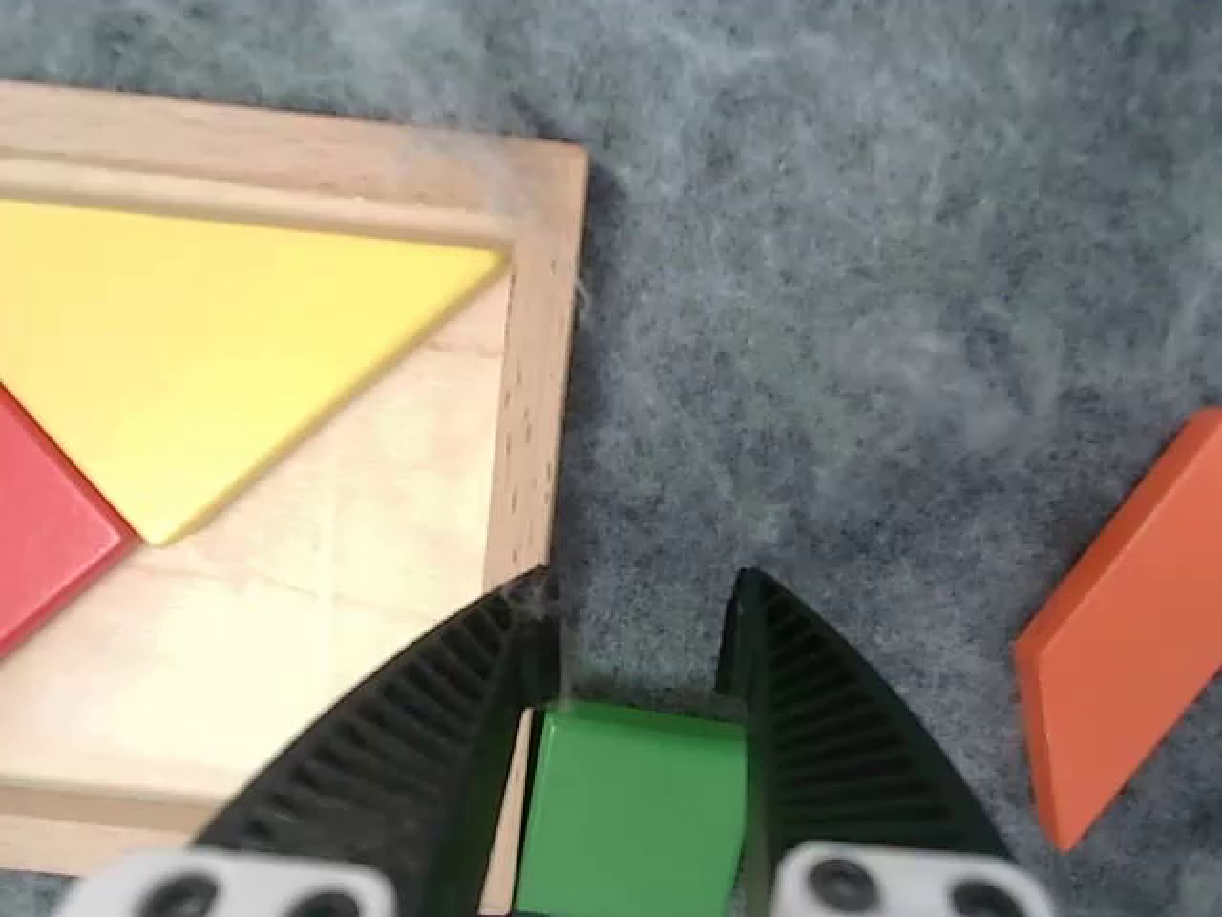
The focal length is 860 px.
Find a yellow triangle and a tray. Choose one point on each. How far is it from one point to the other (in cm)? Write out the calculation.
Yellow triangle: at (212, 325), depth: about 12.9 cm
Tray: at (545, 344), depth: about 13.0 cm
Difference across the image: about 4.9 cm
Depth difference = 13.0 - 12.9 = 0.1 cm
Total distance = sqrt(difference across the image^2 + depth difference^2) = sqrt(4.9^2 + 0.1^2) = 4.9 cm
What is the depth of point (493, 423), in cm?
13.6
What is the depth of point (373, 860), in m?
0.077
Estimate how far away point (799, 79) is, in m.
0.131
